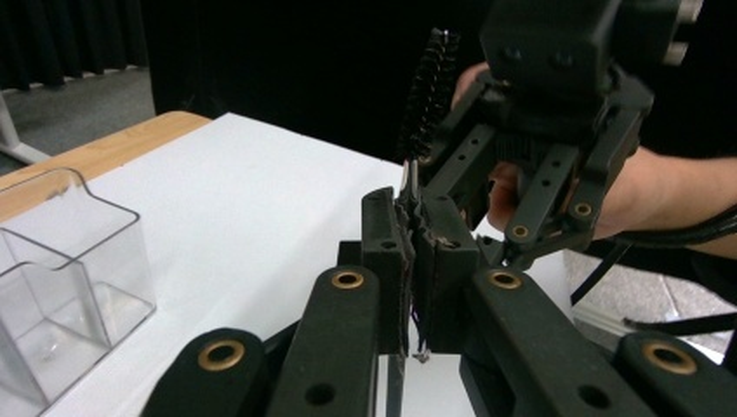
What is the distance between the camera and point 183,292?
0.299m

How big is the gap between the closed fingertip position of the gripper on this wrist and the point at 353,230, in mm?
293

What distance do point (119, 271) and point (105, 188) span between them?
0.204 metres

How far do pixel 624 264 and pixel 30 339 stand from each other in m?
1.577

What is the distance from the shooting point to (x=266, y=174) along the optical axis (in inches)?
18.31

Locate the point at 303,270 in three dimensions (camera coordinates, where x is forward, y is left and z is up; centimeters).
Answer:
(34.5, 6.0, -5.6)

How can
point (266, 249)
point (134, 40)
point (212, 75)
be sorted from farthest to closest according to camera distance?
point (134, 40) > point (212, 75) > point (266, 249)

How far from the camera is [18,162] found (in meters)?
1.385

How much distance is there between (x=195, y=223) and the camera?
1.211 feet

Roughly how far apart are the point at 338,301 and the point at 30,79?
257.2 centimetres

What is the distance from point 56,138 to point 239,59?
99.7 centimetres

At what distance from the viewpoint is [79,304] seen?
212 mm

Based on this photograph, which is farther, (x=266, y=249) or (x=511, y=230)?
(x=266, y=249)

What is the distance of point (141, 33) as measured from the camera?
2.280 meters

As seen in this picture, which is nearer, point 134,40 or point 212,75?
point 212,75

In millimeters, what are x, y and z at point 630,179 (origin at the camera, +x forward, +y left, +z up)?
(196, -137, 15)

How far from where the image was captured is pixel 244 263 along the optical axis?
338 millimetres

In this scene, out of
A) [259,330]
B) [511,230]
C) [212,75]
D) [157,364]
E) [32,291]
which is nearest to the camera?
[511,230]

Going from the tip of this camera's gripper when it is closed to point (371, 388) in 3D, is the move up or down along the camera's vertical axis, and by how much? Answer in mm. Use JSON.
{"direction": "down", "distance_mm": 16}

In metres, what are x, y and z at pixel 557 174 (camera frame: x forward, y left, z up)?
(0.144, -0.072, 0.013)

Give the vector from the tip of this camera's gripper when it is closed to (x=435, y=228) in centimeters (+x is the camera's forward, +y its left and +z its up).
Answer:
(-2.7, -0.6, 0.3)

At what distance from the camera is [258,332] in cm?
28.3

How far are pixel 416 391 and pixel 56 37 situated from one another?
8.200 ft

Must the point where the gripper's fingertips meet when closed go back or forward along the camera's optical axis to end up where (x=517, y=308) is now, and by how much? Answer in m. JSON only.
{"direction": "back", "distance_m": 0.050}

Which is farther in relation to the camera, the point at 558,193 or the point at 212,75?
the point at 212,75

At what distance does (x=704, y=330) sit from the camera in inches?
47.90

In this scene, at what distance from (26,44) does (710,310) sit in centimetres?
319.8
